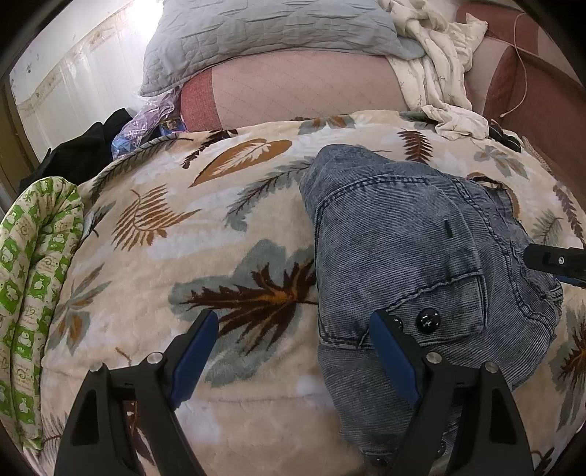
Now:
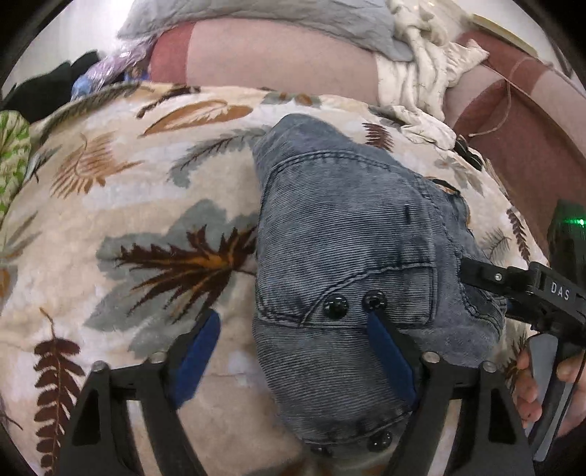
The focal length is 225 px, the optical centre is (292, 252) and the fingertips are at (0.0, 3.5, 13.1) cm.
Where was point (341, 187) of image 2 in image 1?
[383, 213]
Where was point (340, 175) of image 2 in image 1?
[380, 200]
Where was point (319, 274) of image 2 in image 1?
[372, 299]
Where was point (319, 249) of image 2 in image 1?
[370, 276]
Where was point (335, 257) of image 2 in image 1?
[386, 282]
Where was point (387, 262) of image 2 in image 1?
[437, 279]
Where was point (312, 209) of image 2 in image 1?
[359, 240]
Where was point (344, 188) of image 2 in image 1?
[386, 212]
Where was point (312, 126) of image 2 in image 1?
[347, 155]
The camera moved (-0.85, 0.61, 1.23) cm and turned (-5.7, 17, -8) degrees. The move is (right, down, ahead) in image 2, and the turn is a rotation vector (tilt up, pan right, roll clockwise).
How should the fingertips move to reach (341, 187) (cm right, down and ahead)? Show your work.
Same point in image 1: (383, 213)
Lens distortion: too large to triangulate
Estimated depth ≈ 12.7 cm
Right of the camera ≈ 2.9 cm
Down from the camera ≈ -3.8 cm
From the fingertips = (right, down, depth) - fingertips = (2.9, -3.8, 12.7) - (0.0, 3.5, 13.1) = (2.9, -7.3, -0.4) cm
If I closed now, would that point be between the fingertips? no
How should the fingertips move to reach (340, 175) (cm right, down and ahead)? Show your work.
Same point in image 1: (380, 200)
Lens distortion: too large to triangulate
Estimated depth ≈ 13.1 cm
Right of the camera ≈ 3.0 cm
Down from the camera ≈ -4.8 cm
From the fingertips = (right, down, depth) - fingertips = (3.0, -4.8, 13.1) - (0.0, 3.5, 13.1) = (3.0, -8.3, 0.0) cm
If I closed now, would that point be between the fingertips? no
